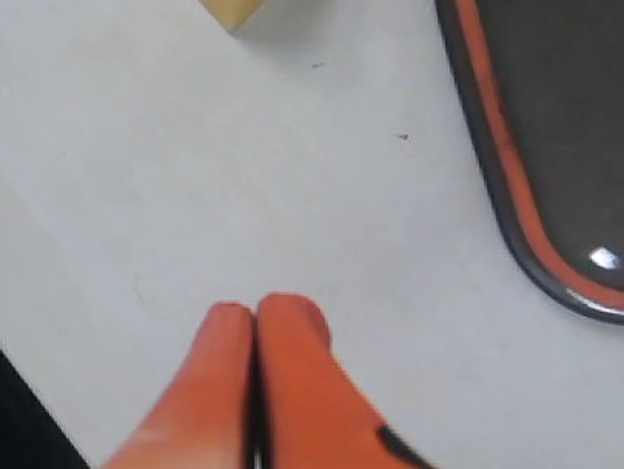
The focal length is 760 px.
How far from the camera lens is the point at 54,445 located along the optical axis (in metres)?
0.467

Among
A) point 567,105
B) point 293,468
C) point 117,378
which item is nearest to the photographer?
point 293,468

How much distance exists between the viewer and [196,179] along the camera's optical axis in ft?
0.900

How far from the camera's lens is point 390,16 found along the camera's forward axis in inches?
10.31

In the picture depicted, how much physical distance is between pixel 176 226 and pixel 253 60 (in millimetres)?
67

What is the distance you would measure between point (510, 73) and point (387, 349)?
0.341 feet

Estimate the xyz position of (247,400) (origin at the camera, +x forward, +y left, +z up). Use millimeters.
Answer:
(92, 8, -19)

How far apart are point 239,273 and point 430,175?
76 millimetres

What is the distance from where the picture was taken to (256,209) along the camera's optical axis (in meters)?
0.273

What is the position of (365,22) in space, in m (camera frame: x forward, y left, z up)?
(0.263, -0.019, 0.074)

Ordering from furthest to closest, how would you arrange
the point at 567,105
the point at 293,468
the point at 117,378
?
the point at 117,378 → the point at 567,105 → the point at 293,468

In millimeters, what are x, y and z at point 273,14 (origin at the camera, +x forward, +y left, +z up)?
(266, 14, 79)

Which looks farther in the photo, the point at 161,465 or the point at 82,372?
the point at 82,372

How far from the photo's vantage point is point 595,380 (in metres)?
0.268

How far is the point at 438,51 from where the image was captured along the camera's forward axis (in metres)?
0.262

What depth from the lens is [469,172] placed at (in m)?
0.265

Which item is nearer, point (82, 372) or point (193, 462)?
point (193, 462)

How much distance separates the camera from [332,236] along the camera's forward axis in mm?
272

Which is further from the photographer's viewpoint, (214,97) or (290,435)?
(214,97)

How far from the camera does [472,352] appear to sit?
0.889 ft

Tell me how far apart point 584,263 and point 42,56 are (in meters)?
0.206

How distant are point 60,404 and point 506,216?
0.575 feet
